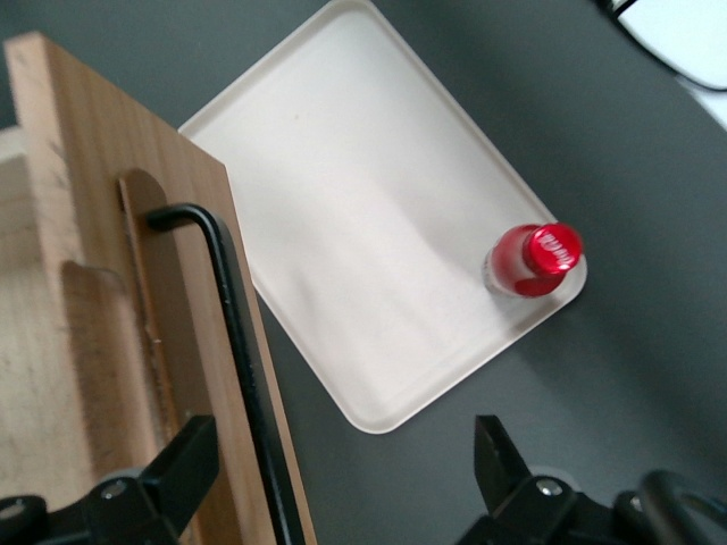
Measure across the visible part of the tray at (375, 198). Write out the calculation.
True size ≈ 38.7 cm
Edge pixels: (261, 60), (483, 363)
Apparent size = √((483 − 261)² + (363 − 60)²) = 376 px
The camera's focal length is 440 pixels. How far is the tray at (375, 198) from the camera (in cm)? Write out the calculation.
Depth = focal length × true size / apparent size = 440 × 38.7 / 376 = 45.3 cm
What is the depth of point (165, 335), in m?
0.167
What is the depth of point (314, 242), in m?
0.448
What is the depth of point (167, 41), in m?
0.486
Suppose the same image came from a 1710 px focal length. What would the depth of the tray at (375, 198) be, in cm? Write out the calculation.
Depth = focal length × true size / apparent size = 1710 × 38.7 / 376 = 176.0 cm
